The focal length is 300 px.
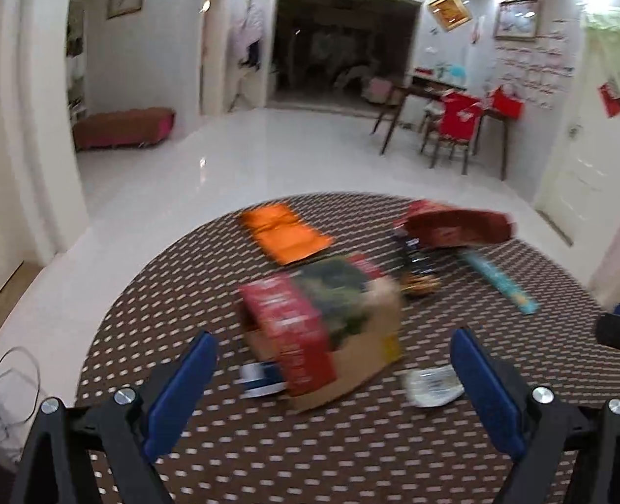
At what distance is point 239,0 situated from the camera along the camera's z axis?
3.129m

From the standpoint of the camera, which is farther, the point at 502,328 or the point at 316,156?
the point at 316,156

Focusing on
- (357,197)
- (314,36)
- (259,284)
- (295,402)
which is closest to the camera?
(295,402)

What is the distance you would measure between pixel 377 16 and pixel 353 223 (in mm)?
5522

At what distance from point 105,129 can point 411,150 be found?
341.0 centimetres

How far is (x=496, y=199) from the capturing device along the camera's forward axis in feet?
7.814

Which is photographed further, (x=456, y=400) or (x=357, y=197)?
(x=357, y=197)

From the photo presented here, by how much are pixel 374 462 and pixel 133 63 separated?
3683 mm

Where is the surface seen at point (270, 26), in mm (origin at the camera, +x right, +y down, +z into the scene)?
(-631, -3183, 3439)

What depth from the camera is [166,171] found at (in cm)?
218.5

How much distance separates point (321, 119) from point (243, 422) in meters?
4.188

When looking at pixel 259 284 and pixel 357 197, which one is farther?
pixel 357 197

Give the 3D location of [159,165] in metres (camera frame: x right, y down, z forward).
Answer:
(-1.282, -0.715, 2.270)

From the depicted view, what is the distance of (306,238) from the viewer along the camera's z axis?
1.028 feet

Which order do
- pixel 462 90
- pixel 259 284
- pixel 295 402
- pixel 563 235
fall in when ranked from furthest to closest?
pixel 462 90
pixel 563 235
pixel 259 284
pixel 295 402

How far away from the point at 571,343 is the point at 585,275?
179.1 cm

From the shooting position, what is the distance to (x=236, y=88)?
156.32 inches

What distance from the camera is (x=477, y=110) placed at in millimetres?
2302

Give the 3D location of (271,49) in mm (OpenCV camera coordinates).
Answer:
(-629, -2988, 3760)

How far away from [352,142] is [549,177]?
2116mm

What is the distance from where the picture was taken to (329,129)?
345.4 centimetres

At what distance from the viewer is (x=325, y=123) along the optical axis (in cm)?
370.7

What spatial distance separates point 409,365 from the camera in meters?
0.210
